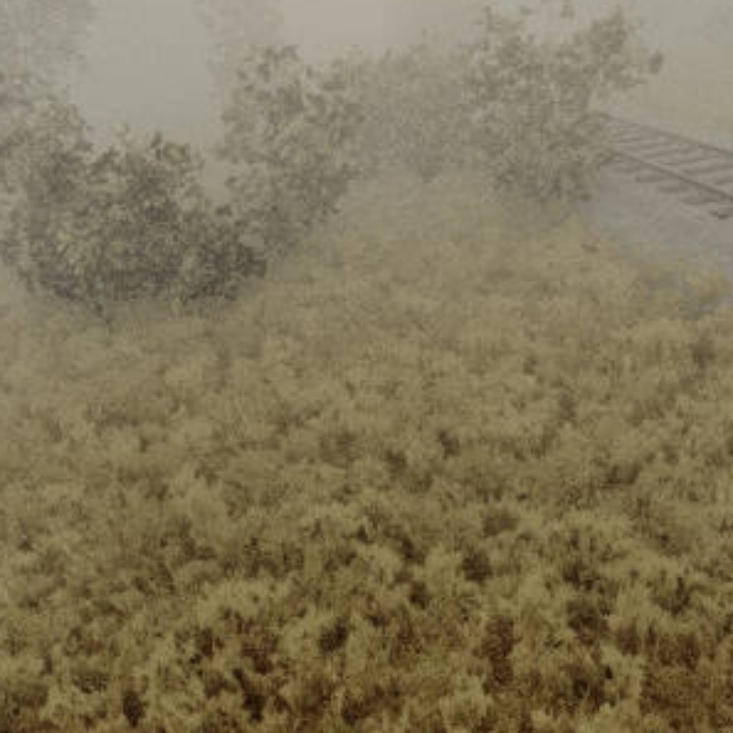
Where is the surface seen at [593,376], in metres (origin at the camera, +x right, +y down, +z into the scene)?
(2.59, 0.11, 9.69)

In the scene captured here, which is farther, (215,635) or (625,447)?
(625,447)

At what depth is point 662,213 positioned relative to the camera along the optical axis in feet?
49.1

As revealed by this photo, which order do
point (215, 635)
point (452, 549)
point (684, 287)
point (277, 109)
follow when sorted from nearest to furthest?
1. point (215, 635)
2. point (452, 549)
3. point (684, 287)
4. point (277, 109)

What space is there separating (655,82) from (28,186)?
81.2 feet

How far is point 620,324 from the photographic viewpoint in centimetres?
1143

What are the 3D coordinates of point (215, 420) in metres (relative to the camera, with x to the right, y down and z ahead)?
(-2.01, 0.70, 10.17)

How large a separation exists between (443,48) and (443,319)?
32069 millimetres

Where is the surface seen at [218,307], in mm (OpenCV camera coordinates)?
(-2830, -1121, 14572)

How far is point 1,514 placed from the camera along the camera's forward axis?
8.96 meters

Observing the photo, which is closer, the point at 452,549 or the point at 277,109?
the point at 452,549

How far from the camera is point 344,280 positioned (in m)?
14.7

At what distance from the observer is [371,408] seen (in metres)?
10.1

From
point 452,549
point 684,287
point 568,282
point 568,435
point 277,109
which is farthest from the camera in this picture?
point 277,109

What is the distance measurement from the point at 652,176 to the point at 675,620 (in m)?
12.4

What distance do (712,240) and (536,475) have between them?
23.5 feet

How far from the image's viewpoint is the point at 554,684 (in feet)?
20.2

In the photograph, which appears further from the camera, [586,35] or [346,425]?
[586,35]

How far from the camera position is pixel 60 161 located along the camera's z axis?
12.9 meters

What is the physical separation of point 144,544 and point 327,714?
2.97 meters

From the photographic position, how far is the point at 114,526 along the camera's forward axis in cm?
800

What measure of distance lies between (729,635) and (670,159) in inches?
549
